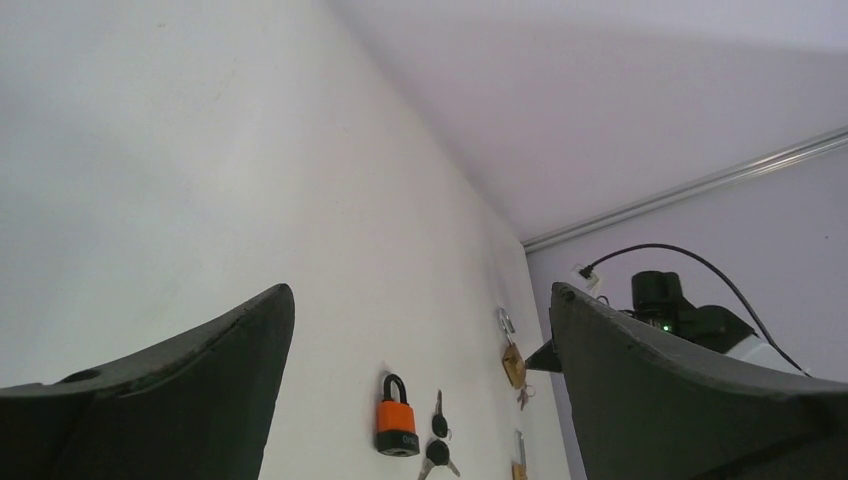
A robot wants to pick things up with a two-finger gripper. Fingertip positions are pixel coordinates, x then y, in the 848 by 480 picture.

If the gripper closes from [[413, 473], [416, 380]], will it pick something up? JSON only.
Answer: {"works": false, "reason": "misses"}

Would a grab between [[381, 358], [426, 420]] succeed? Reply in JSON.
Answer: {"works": false, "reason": "slips"}

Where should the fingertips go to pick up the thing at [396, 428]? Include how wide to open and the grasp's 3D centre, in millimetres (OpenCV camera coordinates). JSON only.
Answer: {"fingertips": [[366, 395], [417, 457]], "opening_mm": 89, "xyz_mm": [-31, 171, 395]}

